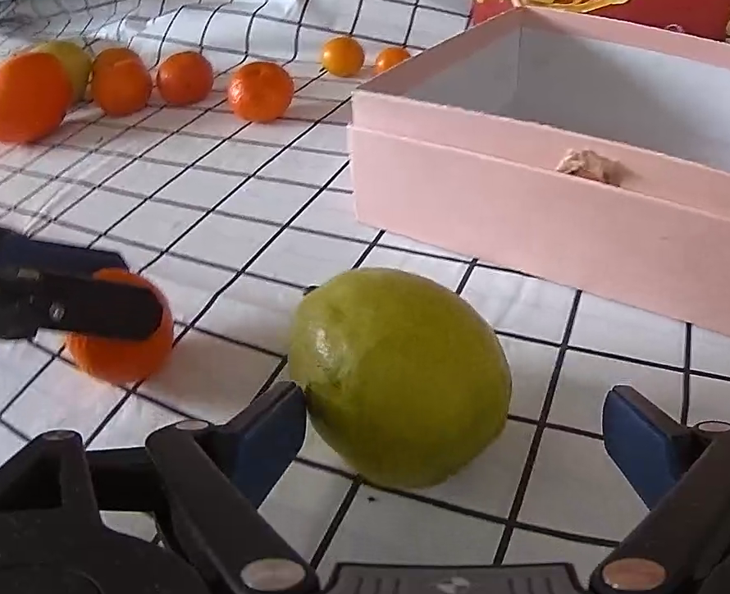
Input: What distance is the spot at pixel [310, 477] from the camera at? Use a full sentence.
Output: The spot at pixel [310, 477] has a depth from the camera of 188 mm.
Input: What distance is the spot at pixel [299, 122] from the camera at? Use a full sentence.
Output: The spot at pixel [299, 122] has a depth from the camera of 401 mm.
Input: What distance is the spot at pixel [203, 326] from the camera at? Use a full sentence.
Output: The spot at pixel [203, 326] has a depth from the camera of 247 mm.
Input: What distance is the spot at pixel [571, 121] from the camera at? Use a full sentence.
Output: The spot at pixel [571, 121] has a depth from the camera of 380 mm.
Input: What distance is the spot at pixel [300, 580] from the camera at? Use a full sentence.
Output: The spot at pixel [300, 580] has a depth from the camera of 60 mm.
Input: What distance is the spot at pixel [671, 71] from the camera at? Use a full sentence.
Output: The spot at pixel [671, 71] has a depth from the camera of 334 mm.
